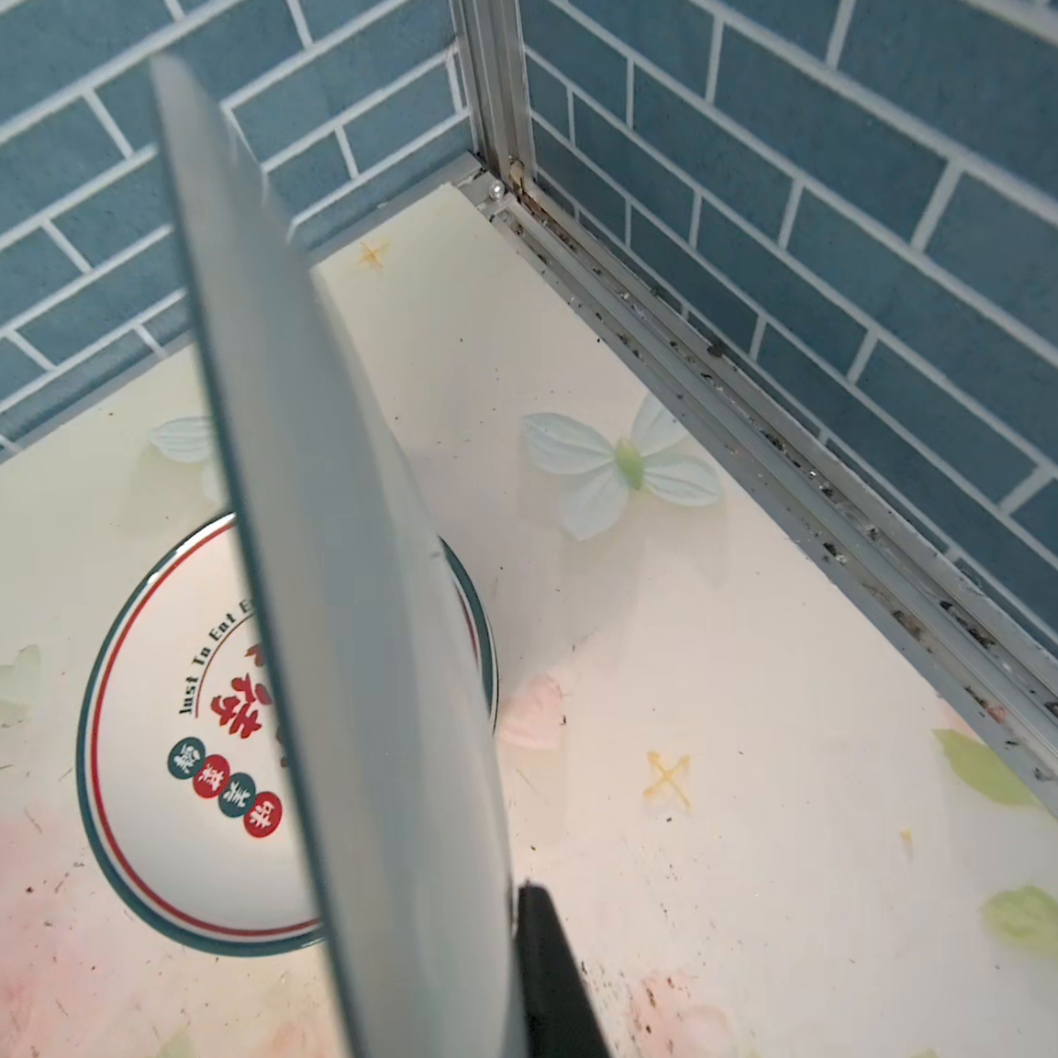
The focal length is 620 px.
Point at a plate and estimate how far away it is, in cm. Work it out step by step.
Pixel: (181, 766)
Edges: (142, 581), (218, 953)
Span in the image = √((218 − 142)² + (953 − 581)²) = 380 px
True span ≈ 16.3 cm
Distance from the camera = focal length × true span ÷ span in the image = 620 × 16.3 ÷ 380 = 26.6 cm
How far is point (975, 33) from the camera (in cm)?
20.6
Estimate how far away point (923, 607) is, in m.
0.310
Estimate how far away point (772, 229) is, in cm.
32.2
